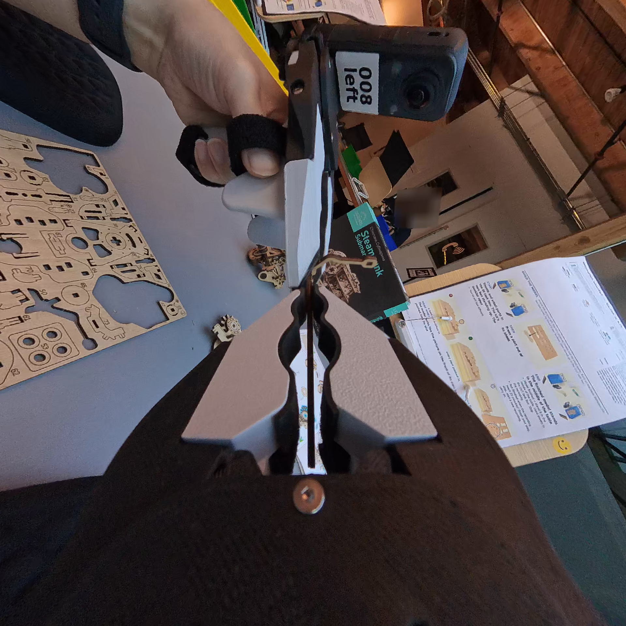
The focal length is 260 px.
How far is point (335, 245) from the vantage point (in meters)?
0.47

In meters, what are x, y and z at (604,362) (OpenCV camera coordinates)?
(0.488, 0.083, 0.440)

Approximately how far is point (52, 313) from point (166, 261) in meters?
0.11

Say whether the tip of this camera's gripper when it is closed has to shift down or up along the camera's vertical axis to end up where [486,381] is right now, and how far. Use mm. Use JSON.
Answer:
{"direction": "down", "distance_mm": 132}

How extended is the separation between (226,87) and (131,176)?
169mm

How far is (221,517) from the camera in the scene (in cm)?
4.7

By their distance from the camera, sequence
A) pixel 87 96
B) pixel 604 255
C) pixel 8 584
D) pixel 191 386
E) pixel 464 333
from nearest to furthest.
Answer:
pixel 191 386 → pixel 8 584 → pixel 87 96 → pixel 464 333 → pixel 604 255

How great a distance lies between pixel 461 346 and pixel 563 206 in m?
4.86

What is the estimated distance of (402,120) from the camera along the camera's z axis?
16.382 feet

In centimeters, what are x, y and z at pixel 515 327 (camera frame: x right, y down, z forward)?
(36.0, 2.6, 46.6)

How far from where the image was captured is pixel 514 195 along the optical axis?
4.03 meters

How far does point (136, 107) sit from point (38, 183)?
18.6 centimetres

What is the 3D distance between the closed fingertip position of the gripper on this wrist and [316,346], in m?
0.32

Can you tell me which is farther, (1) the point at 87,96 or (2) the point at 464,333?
(2) the point at 464,333

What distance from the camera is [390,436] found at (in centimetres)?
6.4

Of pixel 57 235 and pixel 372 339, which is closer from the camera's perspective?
pixel 372 339

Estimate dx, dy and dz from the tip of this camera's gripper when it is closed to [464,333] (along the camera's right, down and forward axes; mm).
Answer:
(277, 50, 326)

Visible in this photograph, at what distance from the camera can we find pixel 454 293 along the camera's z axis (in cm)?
50.1

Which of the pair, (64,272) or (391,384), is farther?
(64,272)

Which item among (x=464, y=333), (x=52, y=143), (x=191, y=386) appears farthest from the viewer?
(x=464, y=333)

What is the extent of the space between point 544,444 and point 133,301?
596 millimetres

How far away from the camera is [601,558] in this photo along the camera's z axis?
9.961ft

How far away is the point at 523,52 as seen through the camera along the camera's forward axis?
362.2 cm

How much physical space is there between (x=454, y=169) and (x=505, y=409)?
17.242 feet

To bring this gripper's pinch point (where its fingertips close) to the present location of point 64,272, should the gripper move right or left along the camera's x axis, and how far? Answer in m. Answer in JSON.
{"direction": "left", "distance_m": 0.170}

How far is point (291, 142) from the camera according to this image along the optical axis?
0.14 m

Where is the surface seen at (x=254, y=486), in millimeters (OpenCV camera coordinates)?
(-12, 34, 52)
